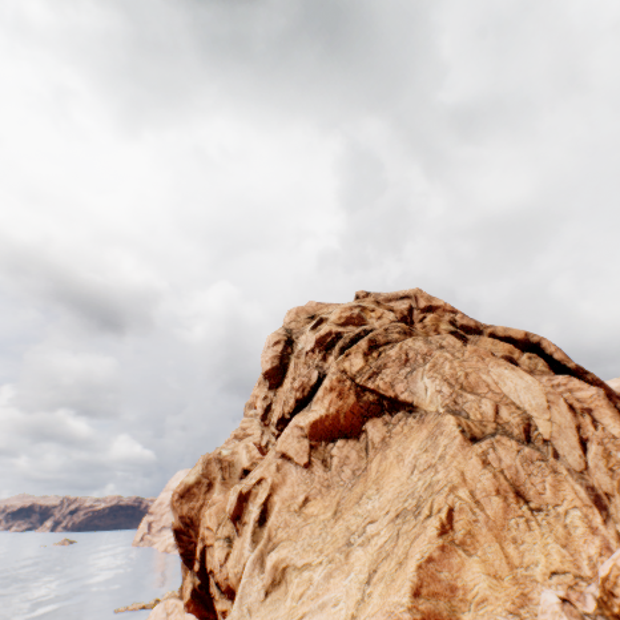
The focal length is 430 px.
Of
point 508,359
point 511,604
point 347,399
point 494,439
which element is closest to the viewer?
point 511,604

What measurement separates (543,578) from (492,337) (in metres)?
20.4

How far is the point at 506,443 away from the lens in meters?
20.8

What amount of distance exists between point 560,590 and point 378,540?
7.11 meters

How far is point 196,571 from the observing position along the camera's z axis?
26.8 meters

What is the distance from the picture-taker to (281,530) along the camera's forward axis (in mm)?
20681

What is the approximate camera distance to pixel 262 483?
74.5ft

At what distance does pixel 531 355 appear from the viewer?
3207cm

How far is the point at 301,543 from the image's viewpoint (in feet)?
63.8

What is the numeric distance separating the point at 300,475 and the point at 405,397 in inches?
289

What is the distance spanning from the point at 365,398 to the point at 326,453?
3800mm

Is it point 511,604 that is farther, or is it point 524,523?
point 524,523

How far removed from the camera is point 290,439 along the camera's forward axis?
79.5 ft

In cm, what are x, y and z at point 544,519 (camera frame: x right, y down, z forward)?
(1029, 931, 1776)

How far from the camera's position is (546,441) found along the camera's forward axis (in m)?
22.1

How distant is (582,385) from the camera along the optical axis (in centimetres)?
2796

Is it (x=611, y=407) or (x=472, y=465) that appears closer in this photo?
(x=472, y=465)

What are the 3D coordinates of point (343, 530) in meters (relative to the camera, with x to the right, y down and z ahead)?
(1.61, 10.24, 19.24)

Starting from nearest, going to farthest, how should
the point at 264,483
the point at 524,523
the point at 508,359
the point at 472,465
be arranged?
the point at 524,523 → the point at 472,465 → the point at 264,483 → the point at 508,359

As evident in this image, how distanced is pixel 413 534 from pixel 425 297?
69.7ft

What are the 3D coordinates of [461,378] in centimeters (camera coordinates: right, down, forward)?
(914, 434, 2495)

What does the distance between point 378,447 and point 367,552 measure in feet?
20.2

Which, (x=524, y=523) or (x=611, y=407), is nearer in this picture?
(x=524, y=523)
